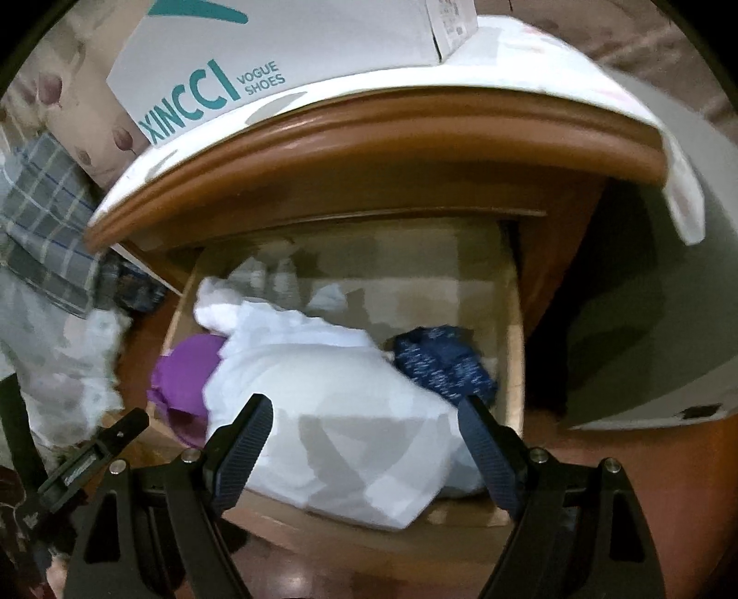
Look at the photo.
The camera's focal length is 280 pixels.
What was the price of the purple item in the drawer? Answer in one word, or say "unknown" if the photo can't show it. Unknown
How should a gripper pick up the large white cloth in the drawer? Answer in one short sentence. Pinch a fold of it gently and lift slowly so it doesn't snag on the drawer.
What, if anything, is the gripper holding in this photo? Nothing
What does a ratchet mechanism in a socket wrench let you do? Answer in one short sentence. It lets you keep turning a fastener one way without taking the wrench off it between strokes.
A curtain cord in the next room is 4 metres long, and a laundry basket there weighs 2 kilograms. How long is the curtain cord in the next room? 4 metres
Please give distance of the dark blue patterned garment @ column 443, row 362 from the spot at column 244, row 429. ~171 mm
